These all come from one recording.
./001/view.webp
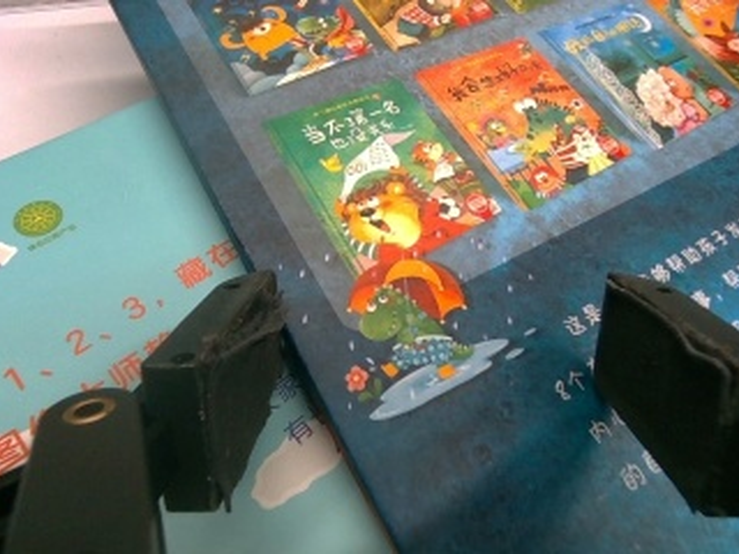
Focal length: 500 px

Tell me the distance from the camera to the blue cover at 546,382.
~11.4 centimetres.
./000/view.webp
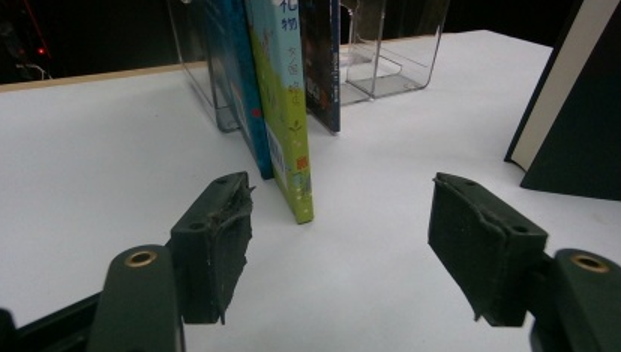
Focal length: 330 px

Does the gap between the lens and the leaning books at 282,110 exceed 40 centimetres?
No.
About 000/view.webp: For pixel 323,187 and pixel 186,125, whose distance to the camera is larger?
Pixel 186,125.
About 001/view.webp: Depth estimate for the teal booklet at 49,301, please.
~13.7 centimetres.
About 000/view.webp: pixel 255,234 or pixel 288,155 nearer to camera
Pixel 288,155.
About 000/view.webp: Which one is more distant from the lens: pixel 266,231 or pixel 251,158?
Pixel 251,158.
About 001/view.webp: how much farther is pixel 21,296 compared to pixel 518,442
~3.2 centimetres.
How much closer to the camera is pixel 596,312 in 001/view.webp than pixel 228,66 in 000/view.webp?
12.4 centimetres.
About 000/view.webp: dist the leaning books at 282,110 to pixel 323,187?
~10.6 centimetres.
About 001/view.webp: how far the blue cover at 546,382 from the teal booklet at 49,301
~13.0 centimetres.
